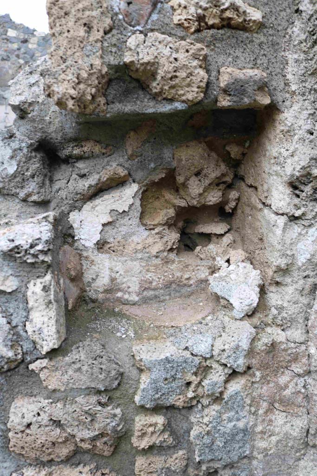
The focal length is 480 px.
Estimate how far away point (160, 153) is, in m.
0.843
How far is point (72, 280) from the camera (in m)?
0.840
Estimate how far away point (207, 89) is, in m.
0.760
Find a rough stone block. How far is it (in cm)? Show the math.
Pixel: (80, 368)
Edge pixels: (31, 369), (120, 365)
Apparent span = sqrt((120 - 31)^2 + (369 - 365)^2) = 89 px
Real span: about 14.5 cm
Distance from the camera = focal length * real span / apparent span = 480 * 14.5 / 89 = 78.2 cm
